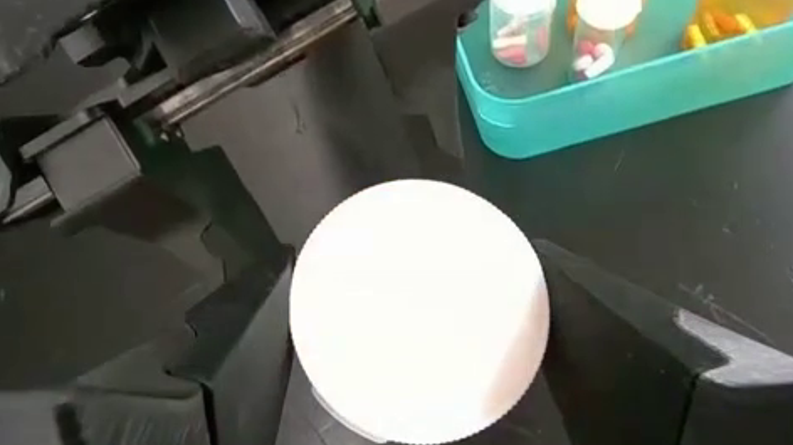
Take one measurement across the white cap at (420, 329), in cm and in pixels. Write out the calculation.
Real size ~ 4.3 cm
Endpoints: (420, 180), (420, 444)
Size in the image = 444 - 180 = 264 px
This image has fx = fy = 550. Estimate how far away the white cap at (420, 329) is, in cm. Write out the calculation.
Distance from the camera = focal length * real size / size in the image = 550 * 4.3 / 264 = 9.0 cm
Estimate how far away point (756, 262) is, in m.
0.240
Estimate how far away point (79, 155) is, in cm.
13.2
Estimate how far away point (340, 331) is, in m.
0.092
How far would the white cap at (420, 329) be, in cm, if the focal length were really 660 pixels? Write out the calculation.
Distance from the camera = focal length * real size / size in the image = 660 * 4.3 / 264 = 10.8 cm
